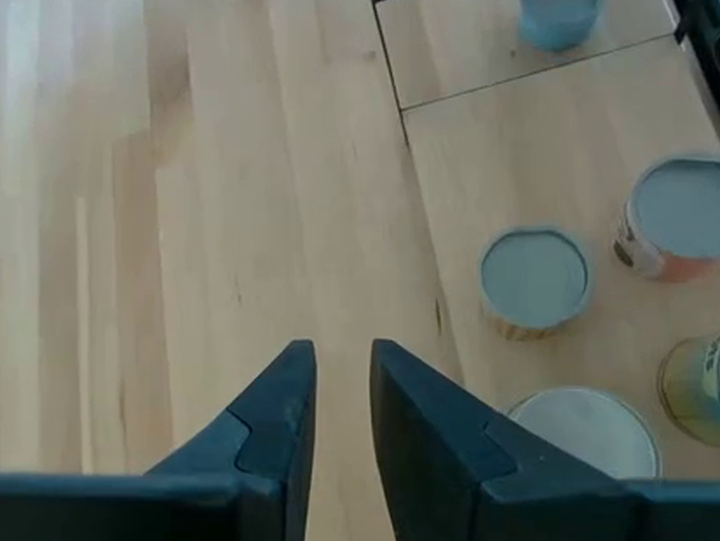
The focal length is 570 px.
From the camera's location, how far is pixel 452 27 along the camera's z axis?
51.8 cm

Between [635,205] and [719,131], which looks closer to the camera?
[635,205]

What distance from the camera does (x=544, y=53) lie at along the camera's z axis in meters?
0.495

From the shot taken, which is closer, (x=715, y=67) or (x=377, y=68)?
(x=715, y=67)

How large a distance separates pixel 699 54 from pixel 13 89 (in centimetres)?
68.2

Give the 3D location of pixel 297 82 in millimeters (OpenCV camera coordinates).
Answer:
(-61, -180, 536)

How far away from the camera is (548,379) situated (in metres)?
0.391

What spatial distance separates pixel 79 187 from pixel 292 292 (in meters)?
0.266

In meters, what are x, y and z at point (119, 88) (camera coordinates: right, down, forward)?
(-0.260, -0.197, 0.578)

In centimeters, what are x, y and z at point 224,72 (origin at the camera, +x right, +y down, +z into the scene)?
(-13.8, -20.1, 55.6)

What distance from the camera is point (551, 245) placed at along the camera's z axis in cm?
35.1

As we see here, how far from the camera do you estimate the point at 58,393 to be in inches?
19.81

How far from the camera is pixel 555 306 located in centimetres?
35.1

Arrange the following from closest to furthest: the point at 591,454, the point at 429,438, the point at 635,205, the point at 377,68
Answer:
the point at 429,438, the point at 591,454, the point at 635,205, the point at 377,68

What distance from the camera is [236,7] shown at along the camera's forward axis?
0.574 meters

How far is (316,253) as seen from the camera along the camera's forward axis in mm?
489

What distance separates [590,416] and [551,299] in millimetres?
90

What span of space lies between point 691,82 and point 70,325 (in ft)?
1.878

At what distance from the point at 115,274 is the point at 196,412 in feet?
0.523

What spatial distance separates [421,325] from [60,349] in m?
0.343

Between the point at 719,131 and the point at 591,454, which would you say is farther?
the point at 719,131

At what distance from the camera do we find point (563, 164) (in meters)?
0.424

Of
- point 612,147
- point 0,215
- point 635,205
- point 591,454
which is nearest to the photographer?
point 591,454
